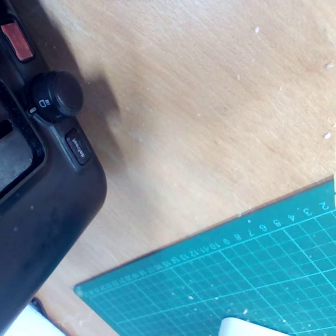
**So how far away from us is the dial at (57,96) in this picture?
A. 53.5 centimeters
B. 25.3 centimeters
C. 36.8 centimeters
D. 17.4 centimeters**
B

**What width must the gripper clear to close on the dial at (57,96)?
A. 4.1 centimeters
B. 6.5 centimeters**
A

